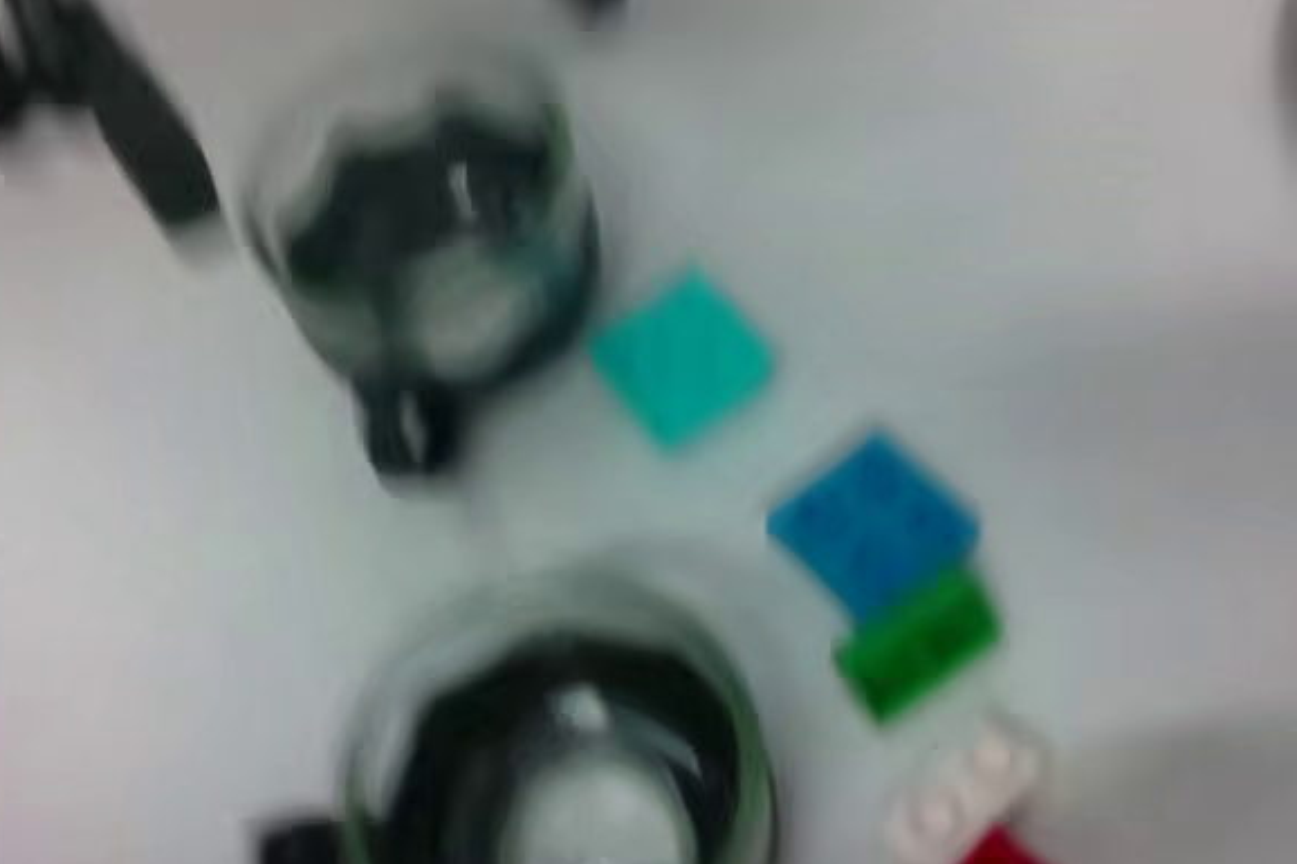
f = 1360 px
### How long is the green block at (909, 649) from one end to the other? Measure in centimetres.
3.0 cm.

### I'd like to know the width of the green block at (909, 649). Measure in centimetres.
1.6 cm.

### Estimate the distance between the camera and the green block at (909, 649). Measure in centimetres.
24.9 cm.

